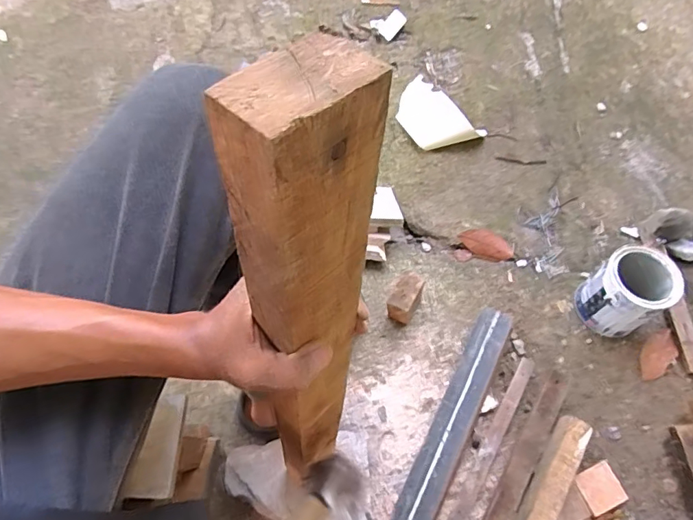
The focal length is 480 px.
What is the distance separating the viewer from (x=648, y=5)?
1201 millimetres

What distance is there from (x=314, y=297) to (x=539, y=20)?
1.201m

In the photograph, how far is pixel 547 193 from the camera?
3.152ft

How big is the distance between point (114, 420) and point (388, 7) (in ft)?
3.703

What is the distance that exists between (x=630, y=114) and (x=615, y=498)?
2.560ft

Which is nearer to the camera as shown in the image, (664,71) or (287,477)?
(287,477)

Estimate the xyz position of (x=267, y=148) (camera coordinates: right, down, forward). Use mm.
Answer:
(-26, -36, 157)

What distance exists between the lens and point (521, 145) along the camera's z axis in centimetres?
101.1

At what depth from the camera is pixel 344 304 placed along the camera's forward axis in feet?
0.979

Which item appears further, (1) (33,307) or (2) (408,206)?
(2) (408,206)

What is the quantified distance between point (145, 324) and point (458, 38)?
107.6cm

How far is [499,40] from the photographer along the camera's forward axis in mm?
1138

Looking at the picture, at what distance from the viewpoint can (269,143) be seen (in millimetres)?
154

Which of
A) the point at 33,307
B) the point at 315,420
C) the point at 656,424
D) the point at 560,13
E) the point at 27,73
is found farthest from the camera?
the point at 560,13

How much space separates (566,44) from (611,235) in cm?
51.0

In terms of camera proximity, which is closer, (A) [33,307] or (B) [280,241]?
(B) [280,241]

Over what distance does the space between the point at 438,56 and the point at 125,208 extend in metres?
0.947

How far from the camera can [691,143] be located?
3.345 ft

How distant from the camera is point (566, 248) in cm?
91.2

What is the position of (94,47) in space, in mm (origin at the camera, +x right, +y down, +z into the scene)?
(-557, -469, 1067)

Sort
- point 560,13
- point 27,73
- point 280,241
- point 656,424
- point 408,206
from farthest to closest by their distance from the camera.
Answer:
point 560,13
point 27,73
point 408,206
point 656,424
point 280,241

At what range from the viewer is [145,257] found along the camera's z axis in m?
0.373

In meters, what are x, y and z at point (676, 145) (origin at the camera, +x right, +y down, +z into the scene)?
(0.694, -0.240, 1.017)
